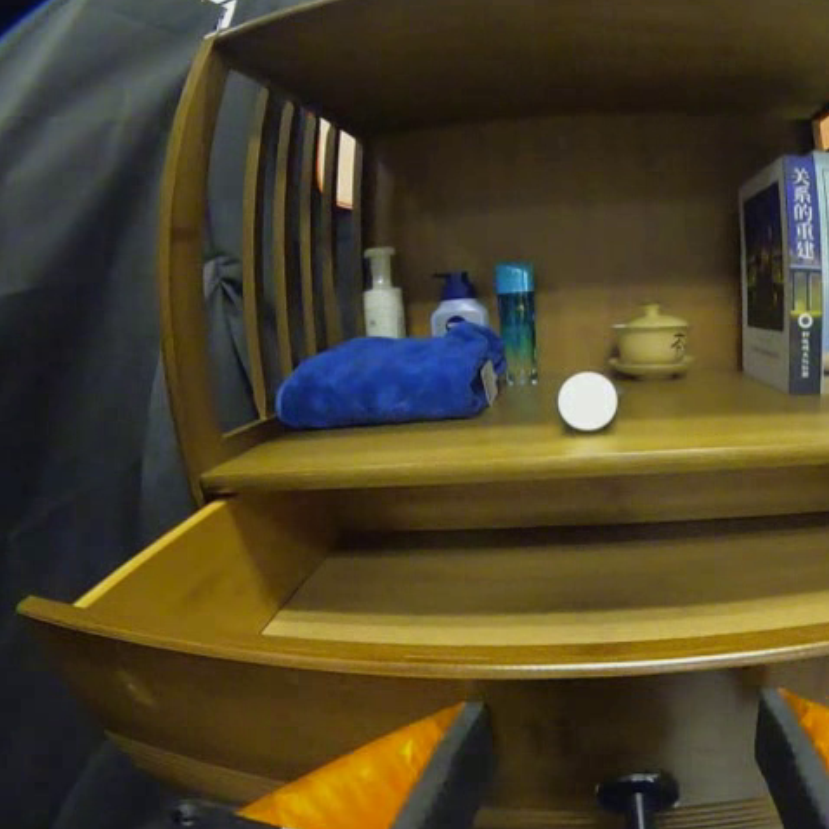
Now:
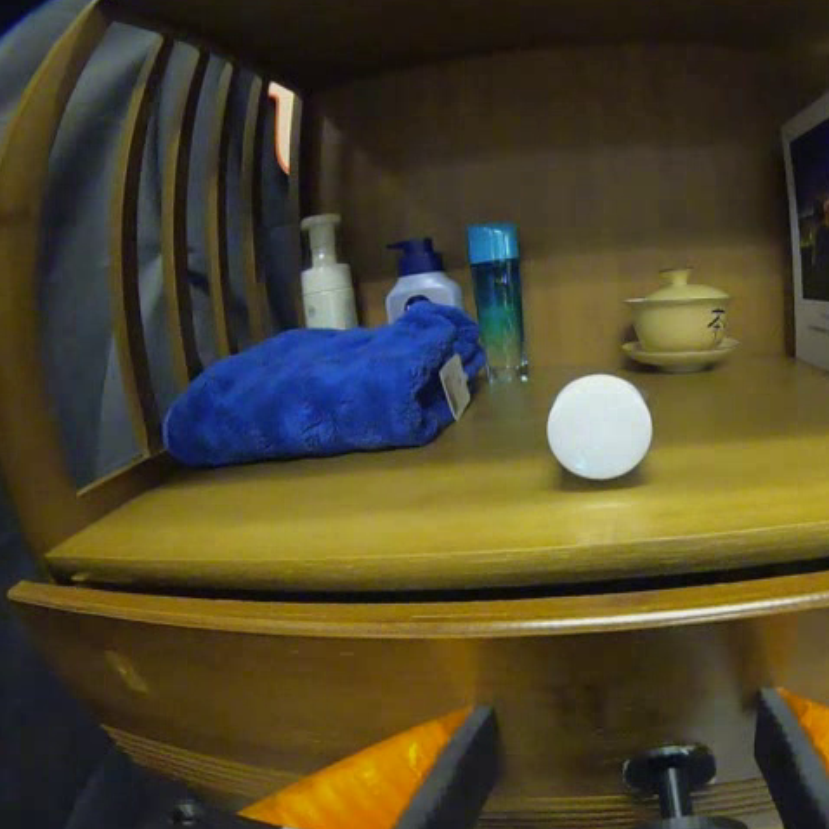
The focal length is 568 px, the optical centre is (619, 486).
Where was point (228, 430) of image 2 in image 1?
[334, 402]
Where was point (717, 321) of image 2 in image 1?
[678, 343]
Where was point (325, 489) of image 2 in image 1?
[413, 438]
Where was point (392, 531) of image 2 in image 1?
[468, 454]
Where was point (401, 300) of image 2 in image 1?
[443, 319]
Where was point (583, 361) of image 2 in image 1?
[580, 367]
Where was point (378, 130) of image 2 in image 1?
[424, 179]
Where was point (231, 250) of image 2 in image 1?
[315, 266]
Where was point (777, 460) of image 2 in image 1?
[693, 426]
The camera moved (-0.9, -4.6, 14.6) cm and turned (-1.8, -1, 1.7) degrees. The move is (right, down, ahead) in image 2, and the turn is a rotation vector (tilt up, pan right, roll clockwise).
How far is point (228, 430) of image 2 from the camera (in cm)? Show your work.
In image 1: (334, 402)
Lens distortion: too large to triangulate
Depth by eye ≈ 24.9 cm
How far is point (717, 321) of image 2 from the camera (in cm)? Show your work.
In image 1: (678, 343)
Lens distortion: too large to triangulate
Depth by eye ≈ 39.6 cm
